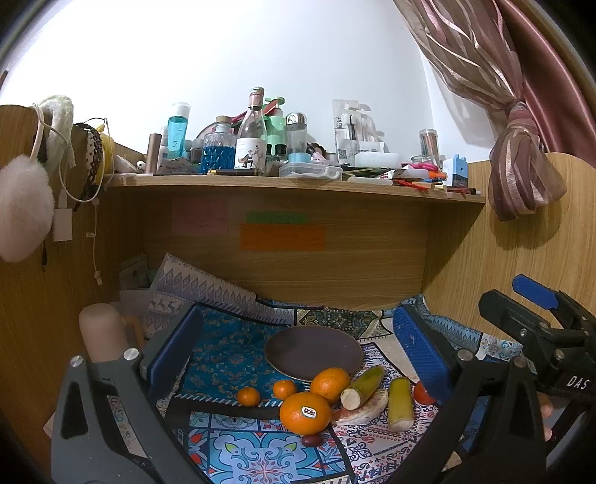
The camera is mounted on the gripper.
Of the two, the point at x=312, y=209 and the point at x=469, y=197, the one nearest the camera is the point at x=469, y=197.
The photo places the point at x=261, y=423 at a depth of 23.4 cm.
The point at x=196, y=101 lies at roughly 47.1 cm from the camera.
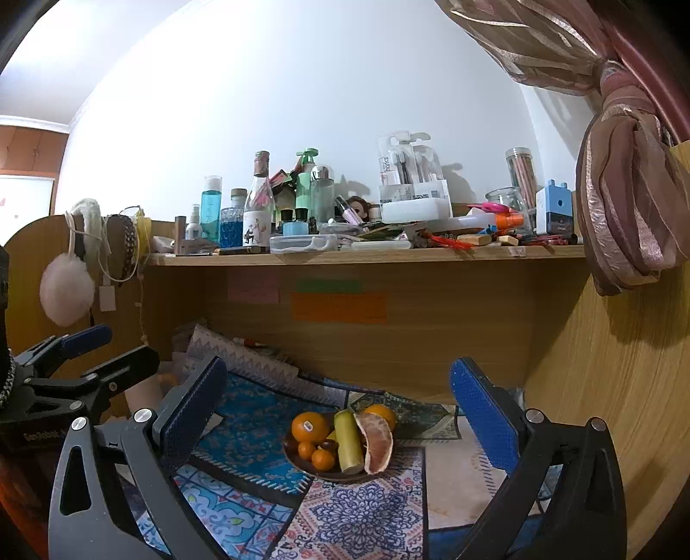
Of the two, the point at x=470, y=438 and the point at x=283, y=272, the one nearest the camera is the point at x=470, y=438.
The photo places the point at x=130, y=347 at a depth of 39.8 cm.
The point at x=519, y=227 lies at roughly 27.7 cm from the camera.
